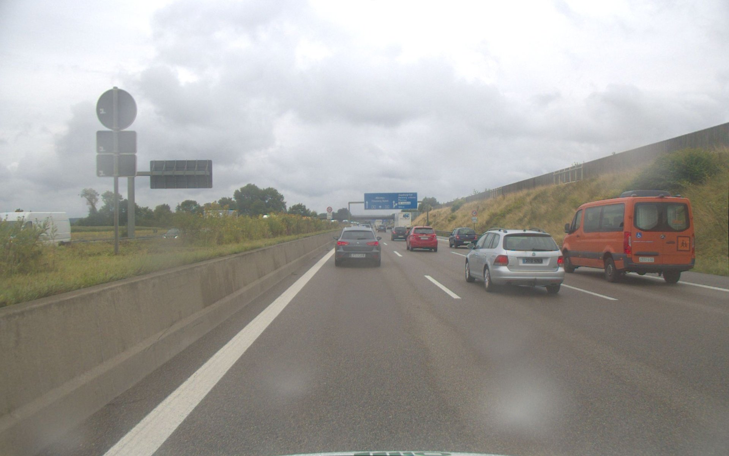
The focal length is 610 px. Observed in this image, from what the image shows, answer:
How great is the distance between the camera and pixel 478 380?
20.0 ft

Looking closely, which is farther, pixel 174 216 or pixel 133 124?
pixel 174 216

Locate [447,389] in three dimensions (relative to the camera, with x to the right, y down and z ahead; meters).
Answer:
(0.73, 1.48, 5.77)

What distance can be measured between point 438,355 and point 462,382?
3.93 feet

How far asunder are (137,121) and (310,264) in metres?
12.3

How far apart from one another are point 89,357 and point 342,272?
14771 millimetres

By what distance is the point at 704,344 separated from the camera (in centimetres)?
829

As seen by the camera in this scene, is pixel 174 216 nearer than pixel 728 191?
Yes

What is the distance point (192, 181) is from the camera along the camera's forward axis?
67.0m

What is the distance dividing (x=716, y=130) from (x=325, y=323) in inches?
1709

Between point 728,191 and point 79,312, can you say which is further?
point 728,191

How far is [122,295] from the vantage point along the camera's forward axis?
586 centimetres

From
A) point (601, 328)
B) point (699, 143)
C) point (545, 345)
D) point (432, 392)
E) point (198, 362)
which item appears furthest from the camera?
point (699, 143)

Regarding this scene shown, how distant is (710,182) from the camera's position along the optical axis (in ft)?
122

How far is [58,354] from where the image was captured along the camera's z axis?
448cm

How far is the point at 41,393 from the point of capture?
417cm

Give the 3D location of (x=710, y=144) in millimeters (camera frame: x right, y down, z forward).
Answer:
(24756, -5523, 44572)

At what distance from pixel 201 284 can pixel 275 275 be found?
7058 millimetres

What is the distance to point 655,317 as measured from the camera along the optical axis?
10682 millimetres

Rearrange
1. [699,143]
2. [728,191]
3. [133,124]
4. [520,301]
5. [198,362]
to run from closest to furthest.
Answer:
[198,362], [133,124], [520,301], [728,191], [699,143]

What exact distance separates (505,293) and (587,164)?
197 feet

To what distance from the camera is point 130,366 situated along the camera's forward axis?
18.5 feet

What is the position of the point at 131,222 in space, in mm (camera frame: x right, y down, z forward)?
(-25814, -137, 66230)
